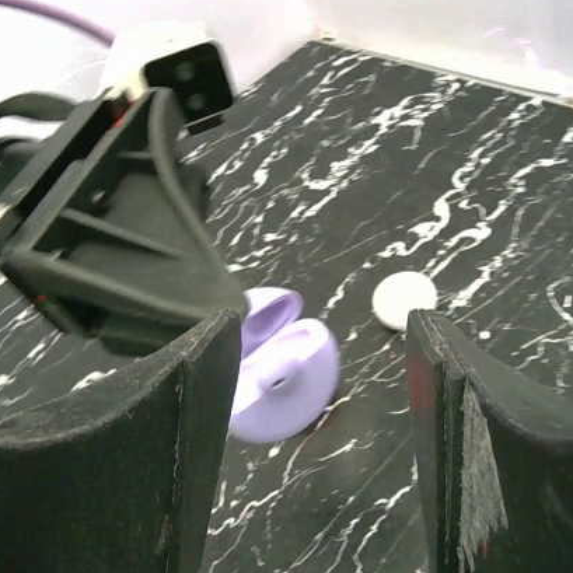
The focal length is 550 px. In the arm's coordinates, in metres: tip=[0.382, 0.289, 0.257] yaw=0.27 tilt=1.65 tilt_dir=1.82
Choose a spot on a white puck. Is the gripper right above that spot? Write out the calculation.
White puck: pixel (405, 292)
Spot straight below the gripper: (459, 563)
Error right in the image ≈ -0.011 m
Error up in the image ≈ 0.189 m
Image right, in the arm's axes = (cos(yaw), sin(yaw)) = (cos(0.27), sin(0.27)) = (0.964, 0.267)
Image up, in the arm's axes = (-sin(yaw), cos(yaw)) = (-0.267, 0.964)
Move = error right × image right + error up × image up = -0.011 × (0.964, 0.267) + 0.189 × (-0.267, 0.964) = (-0.061, 0.179) m
Goal = tip + move = (0.382, 0.289) + (-0.061, 0.179) = (0.321, 0.468) m
Distance to move = √((-0.061)² + 0.179²) = 0.189 m
Lined up (within 0.02 m)? 0.189 ≥ 0.02, so no
